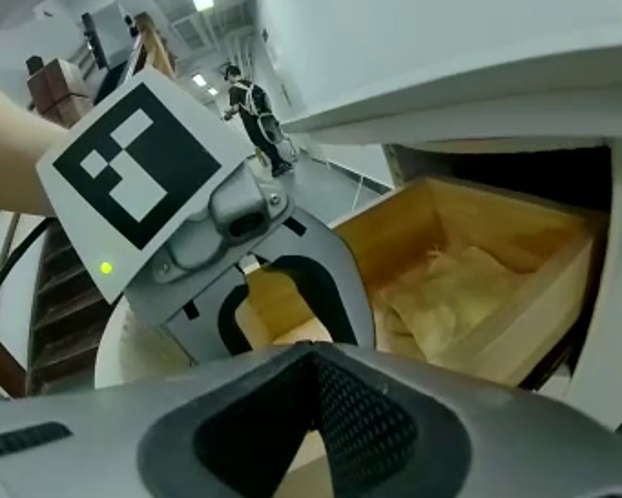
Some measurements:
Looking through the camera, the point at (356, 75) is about 139.9 cm away.
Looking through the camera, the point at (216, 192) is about 11.8 cm away.
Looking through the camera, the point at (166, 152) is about 10.5 cm away.
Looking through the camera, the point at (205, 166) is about 11.3 cm away.
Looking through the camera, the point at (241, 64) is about 419.4 cm away.
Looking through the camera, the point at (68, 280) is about 152.1 cm away.
